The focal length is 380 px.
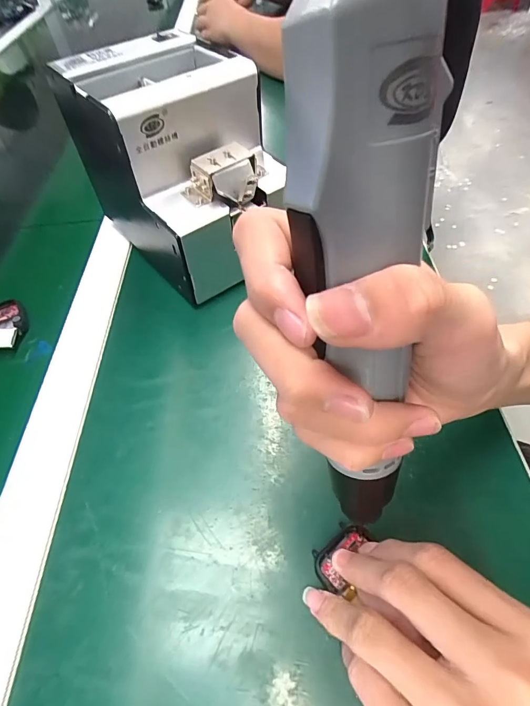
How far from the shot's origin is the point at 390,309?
98mm

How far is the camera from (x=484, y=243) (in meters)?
1.697

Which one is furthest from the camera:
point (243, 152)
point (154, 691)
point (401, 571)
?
point (243, 152)

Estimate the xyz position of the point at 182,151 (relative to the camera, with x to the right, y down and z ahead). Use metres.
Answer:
(-0.066, -0.160, 0.305)

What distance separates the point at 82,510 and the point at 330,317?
0.743 feet

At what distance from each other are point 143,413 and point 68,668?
0.146 m

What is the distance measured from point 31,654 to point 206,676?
0.308 ft

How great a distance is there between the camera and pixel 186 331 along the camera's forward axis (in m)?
0.328

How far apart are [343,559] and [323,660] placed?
48mm

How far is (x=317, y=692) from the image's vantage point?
18.8 cm

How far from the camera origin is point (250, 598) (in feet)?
0.692

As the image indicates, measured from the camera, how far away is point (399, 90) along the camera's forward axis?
0.274 ft

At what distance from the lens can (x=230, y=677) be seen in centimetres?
19.2

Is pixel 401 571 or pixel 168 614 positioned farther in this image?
pixel 168 614

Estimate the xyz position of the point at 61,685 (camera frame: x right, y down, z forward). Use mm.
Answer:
(-103, 169, 195)

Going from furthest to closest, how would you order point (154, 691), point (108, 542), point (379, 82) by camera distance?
point (108, 542) → point (154, 691) → point (379, 82)

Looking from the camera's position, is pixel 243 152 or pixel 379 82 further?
pixel 243 152

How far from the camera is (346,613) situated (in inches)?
6.76

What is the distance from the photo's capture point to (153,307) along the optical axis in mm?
353

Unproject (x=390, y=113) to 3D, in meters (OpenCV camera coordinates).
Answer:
(0.028, -0.054, 0.086)

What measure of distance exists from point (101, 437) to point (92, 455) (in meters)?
0.013

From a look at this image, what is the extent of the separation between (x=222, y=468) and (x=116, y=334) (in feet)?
0.510

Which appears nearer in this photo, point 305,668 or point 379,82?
point 379,82
